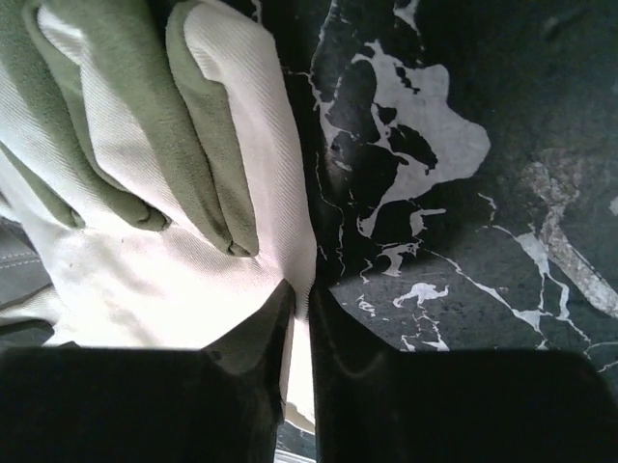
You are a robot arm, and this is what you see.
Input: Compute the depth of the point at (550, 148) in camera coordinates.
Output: roughly 8.3 centimeters
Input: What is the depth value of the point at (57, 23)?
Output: roughly 8.8 centimeters
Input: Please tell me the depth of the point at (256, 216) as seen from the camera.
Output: roughly 12.0 centimeters
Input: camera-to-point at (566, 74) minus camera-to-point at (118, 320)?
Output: roughly -10.9 centimeters
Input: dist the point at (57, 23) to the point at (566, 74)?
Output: roughly 11.2 centimeters
